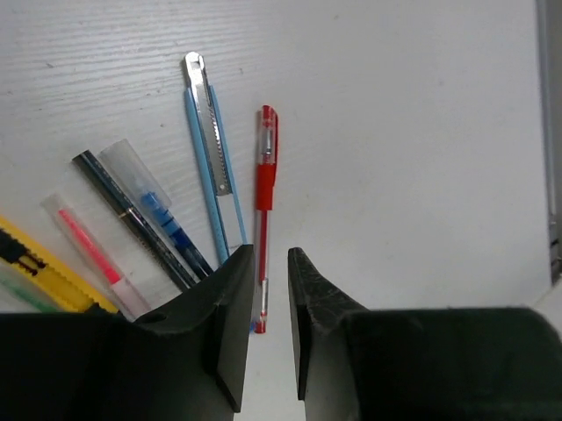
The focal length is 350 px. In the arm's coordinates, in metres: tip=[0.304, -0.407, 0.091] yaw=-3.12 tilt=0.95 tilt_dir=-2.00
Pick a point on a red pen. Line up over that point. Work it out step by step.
Red pen: at (268, 146)
Spot straight below the gripper: (216, 236)
Offset right in the image ≈ 0.035 m
Offset up in the image ≈ 0.055 m
Image right, in the arm's axes = (cos(yaw), sin(yaw)) = (cos(-3.12), sin(-3.12)) = (-1.000, -0.022)
Image up, in the arm's axes = (-sin(yaw), cos(yaw)) = (0.022, -1.000)
Move = offset right × image right + offset up × image up = 0.035 × (-1.000, -0.022) + 0.055 × (0.022, -1.000) = (-0.034, -0.056) m
New position = tip + move = (0.304, -0.407) + (-0.034, -0.056) = (0.270, -0.463) m
Length of the move = √((-0.034)² + (-0.056)²) = 0.066 m
Lined up before the move (within 0.02 m)? 0.066 ≥ 0.02, so no
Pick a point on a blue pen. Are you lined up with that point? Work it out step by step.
Blue pen: at (129, 170)
Spot straight below the gripper: (216, 236)
Offset right in the image ≈ -0.047 m
Offset up in the image ≈ 0.039 m
Image right, in the arm's axes = (cos(yaw), sin(yaw)) = (cos(-3.12), sin(-3.12)) = (-1.000, -0.022)
Image up, in the arm's axes = (-sin(yaw), cos(yaw)) = (0.022, -1.000)
Move = offset right × image right + offset up × image up = -0.047 × (-1.000, -0.022) + 0.039 × (0.022, -1.000) = (0.048, -0.038) m
New position = tip + move = (0.304, -0.407) + (0.048, -0.038) = (0.352, -0.445) m
Length of the move = √(0.048² + (-0.038)²) = 0.061 m
Lined up (within 0.02 m)? 0.061 ≥ 0.02, so no
